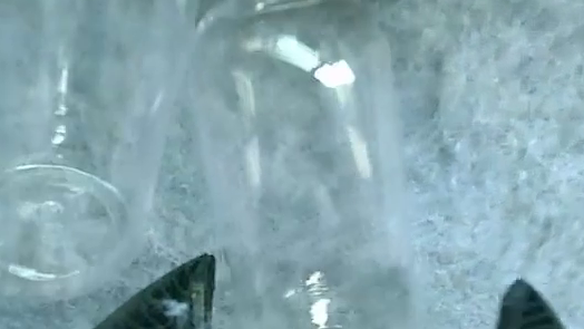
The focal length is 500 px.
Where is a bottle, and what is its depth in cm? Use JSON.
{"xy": [291, 77], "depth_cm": 12.0}
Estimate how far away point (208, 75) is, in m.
0.120
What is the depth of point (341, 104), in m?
0.121
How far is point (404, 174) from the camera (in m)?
0.127
